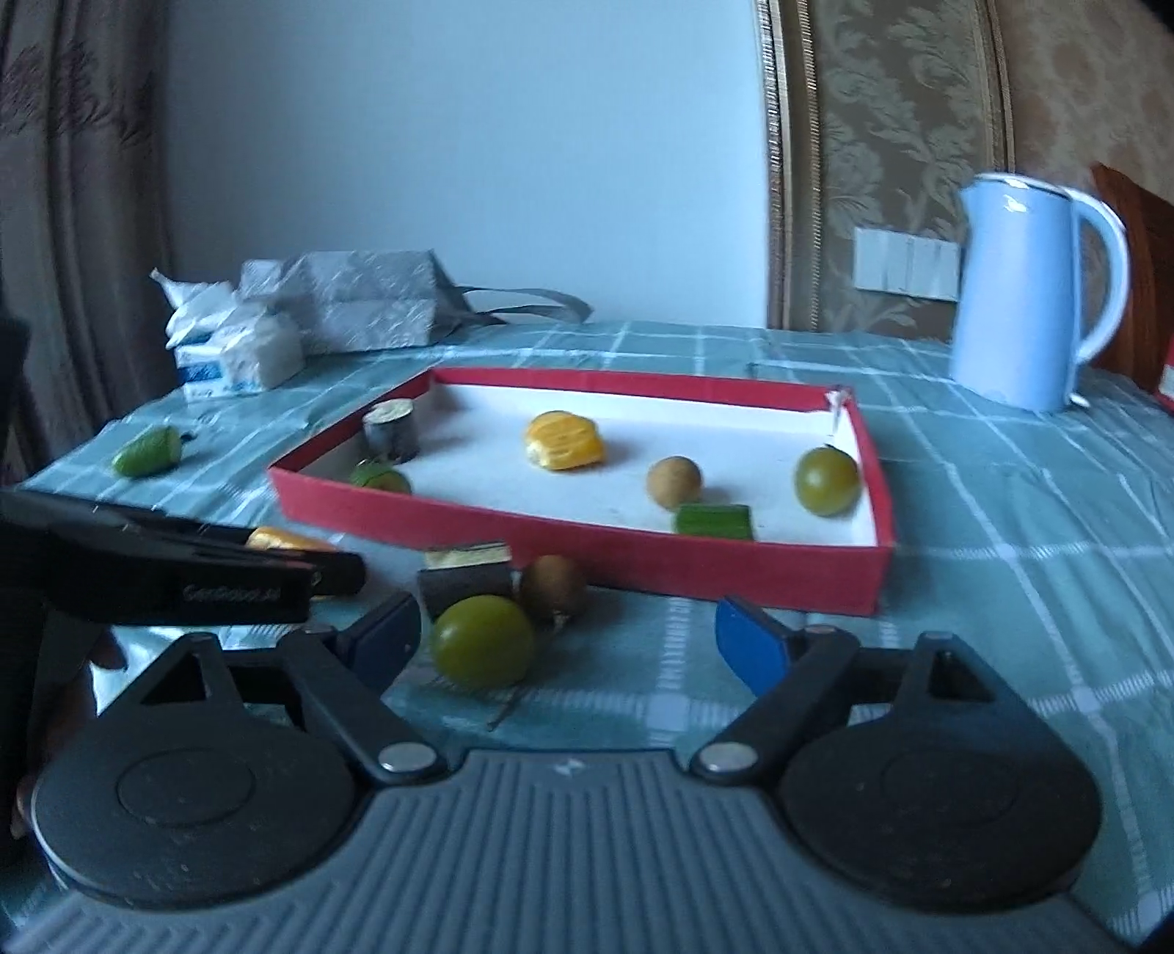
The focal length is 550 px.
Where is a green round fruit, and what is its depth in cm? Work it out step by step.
Pixel: (483, 641)
Opposite edges: (429, 646), (534, 638)
Size in the image = √((534 - 429)² + (646 - 638)²) = 105 px
True size ≈ 3.5 cm
Distance from the camera = focal length · true size / size in the image = 550 · 3.5 / 105 = 18.3 cm
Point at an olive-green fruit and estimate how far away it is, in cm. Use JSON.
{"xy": [156, 448], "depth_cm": 35.4}
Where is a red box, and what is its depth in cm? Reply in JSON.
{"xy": [817, 577], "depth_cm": 19.3}
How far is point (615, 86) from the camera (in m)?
0.667
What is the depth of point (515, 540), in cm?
23.0
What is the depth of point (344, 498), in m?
0.259
